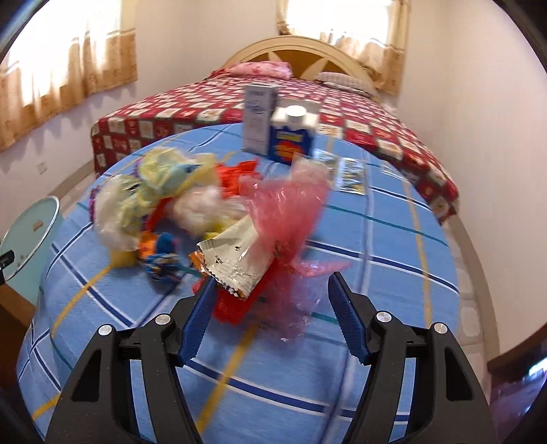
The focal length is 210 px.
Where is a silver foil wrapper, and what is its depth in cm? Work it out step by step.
Position in the image: (236, 260)
Edge pixels: (220, 233), (253, 289)
Size in pixels = √((253 - 220)² + (289 - 233)²) = 65 px
Actual size ≈ 4.4 cm
Depth = focal length × actual size / size in pixels = 210 × 4.4 / 65 = 14.2 cm
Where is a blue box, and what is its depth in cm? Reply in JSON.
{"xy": [292, 137], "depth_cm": 32.2}
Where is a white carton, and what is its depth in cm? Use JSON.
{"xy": [258, 118], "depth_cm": 33.3}
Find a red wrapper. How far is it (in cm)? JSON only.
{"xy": [232, 307], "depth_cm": 14.2}
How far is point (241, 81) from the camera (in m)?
1.452
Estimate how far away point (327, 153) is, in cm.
38.6
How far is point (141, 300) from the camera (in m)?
0.152
